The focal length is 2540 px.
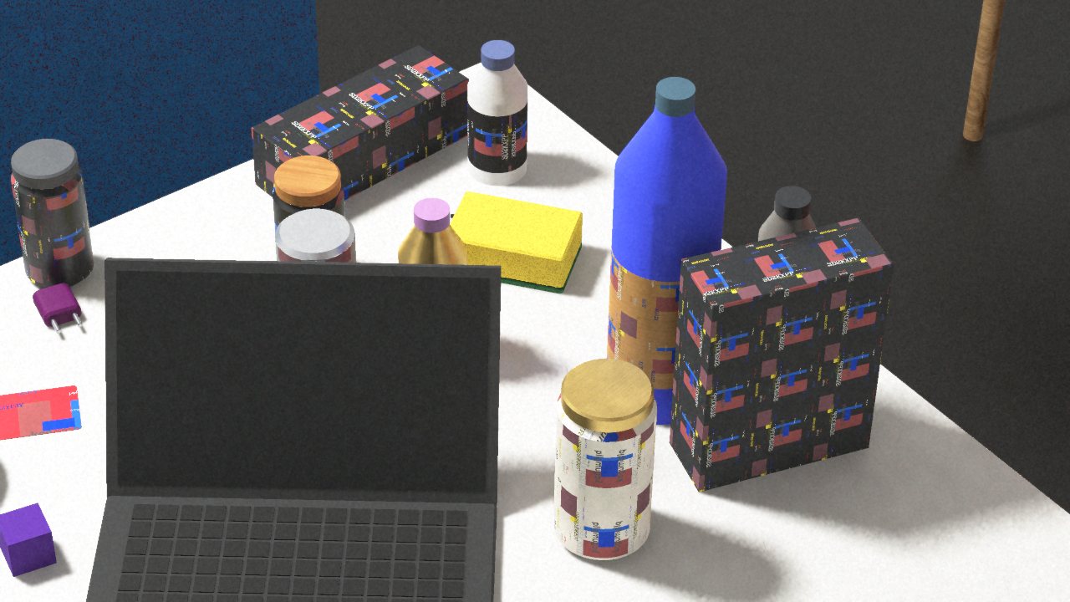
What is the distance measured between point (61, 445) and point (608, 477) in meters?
0.469

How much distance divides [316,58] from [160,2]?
0.239 meters

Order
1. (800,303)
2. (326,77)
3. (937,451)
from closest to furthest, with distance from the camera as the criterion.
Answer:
(800,303) → (937,451) → (326,77)

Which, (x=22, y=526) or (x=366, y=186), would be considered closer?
(x=22, y=526)

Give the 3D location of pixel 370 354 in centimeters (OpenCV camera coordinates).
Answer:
(-12.9, 4.2, 199.8)

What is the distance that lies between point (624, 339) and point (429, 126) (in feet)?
1.276

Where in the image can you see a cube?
(26, 539)

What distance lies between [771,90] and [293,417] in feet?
5.728

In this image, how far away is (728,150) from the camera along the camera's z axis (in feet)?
11.540

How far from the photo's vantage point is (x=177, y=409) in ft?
6.583

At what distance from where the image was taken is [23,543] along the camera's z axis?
195.0 centimetres

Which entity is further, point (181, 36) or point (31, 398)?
point (181, 36)

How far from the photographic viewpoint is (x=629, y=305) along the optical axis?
2036mm

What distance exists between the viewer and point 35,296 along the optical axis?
2196mm

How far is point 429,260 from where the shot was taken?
2.085 m

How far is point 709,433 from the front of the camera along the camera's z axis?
200.6 centimetres

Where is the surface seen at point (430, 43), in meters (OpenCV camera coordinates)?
(-0.151, -0.374, 3.701)

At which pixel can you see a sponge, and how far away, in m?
(520, 239), 2.223 m

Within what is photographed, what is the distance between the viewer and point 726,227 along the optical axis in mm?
3388
